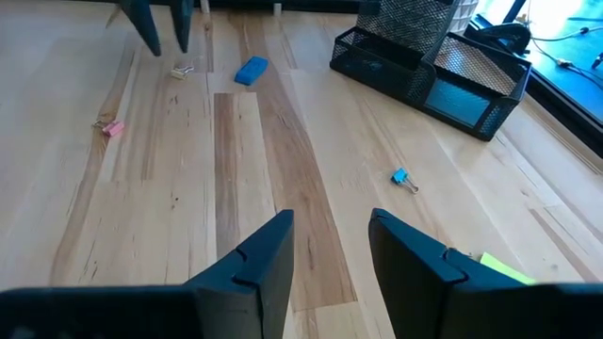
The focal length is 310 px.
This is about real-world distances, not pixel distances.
[request] Determine the distance from point (94, 65) to point (513, 131). Spell it out.
[reply] Eighteen inches
[request] Are the camera and the pink clip at pixel (112, 129) separated by more than 20 inches? Return a boolean.
[reply] False
[request] The blue clip at pixel (401, 177) is how far from the camera? Spell it out.
[reply] Eleven inches
[request] Which one is less deep in the scene, point (338, 152) or point (513, 131)?
[reply] Point (338, 152)
